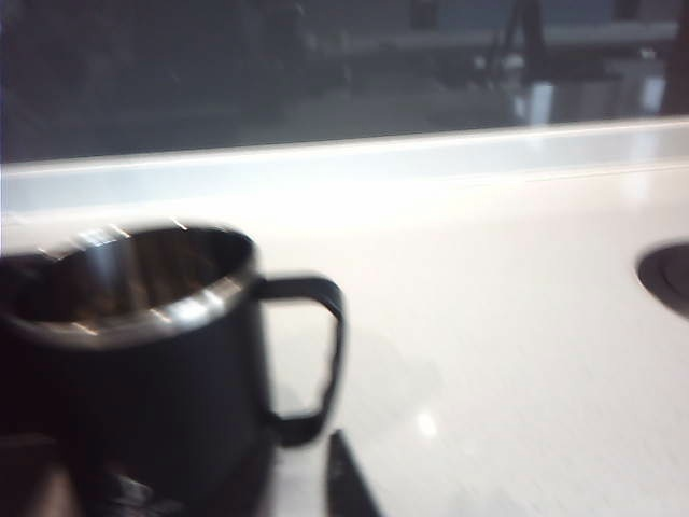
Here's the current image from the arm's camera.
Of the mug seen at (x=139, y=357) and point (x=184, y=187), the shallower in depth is the mug seen at (x=139, y=357).
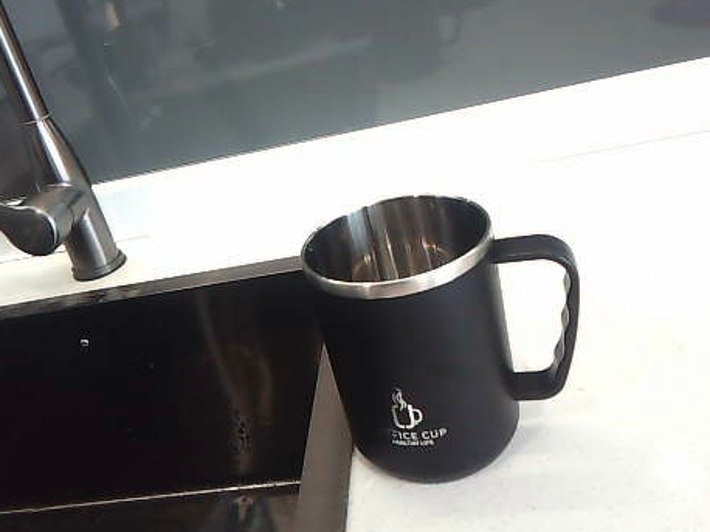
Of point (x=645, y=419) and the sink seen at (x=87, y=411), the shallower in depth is point (x=645, y=419).
